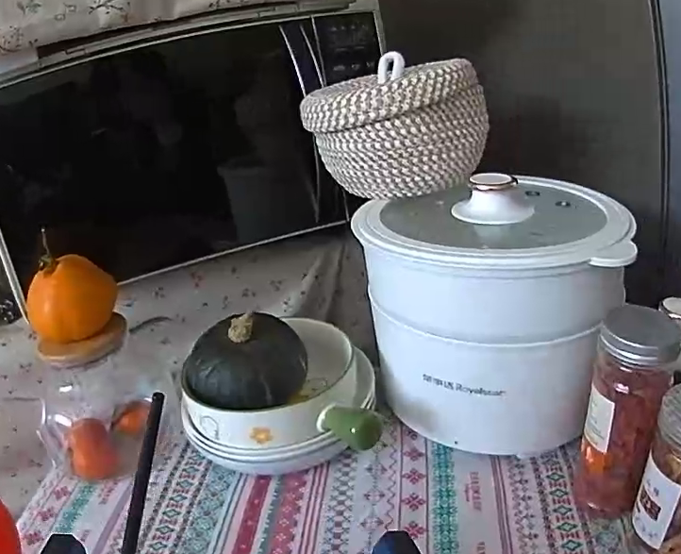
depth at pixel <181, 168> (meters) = 0.58
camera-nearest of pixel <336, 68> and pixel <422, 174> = pixel <422, 174>
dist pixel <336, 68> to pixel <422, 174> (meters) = 0.19
